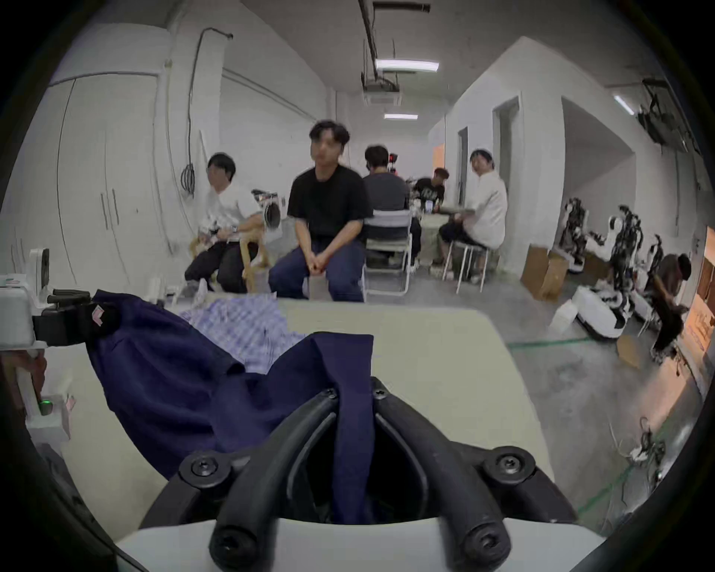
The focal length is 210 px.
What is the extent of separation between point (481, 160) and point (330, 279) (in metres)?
1.596

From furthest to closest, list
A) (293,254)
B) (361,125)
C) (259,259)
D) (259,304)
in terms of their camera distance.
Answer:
(361,125)
(259,259)
(293,254)
(259,304)

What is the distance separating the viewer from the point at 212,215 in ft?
4.062

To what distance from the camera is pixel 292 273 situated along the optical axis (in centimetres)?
112.6

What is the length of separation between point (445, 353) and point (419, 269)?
5.896 ft

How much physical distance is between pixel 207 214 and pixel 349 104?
27.891ft

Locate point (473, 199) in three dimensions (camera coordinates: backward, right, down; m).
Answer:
(-1.436, 0.929, -0.697)

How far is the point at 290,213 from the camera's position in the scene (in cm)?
119.7

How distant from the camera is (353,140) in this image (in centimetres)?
711.7

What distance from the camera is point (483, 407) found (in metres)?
0.407

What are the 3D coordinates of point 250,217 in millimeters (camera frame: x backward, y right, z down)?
(-1279, -735, -474)

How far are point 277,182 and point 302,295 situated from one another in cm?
431.3

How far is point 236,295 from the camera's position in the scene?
2.779 feet

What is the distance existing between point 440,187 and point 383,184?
6.508 ft

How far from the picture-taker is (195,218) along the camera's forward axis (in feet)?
5.480

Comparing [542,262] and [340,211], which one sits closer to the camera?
[340,211]

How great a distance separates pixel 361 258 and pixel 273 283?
0.510 m

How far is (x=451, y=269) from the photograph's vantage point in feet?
6.678

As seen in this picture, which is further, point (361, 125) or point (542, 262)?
point (361, 125)

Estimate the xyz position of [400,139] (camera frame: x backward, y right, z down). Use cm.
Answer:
(-661.6, 161.4, -555.4)

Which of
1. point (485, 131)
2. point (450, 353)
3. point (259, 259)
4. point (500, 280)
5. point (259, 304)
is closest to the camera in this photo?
point (450, 353)

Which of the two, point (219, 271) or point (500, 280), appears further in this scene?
point (500, 280)

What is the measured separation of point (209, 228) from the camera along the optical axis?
4.078ft
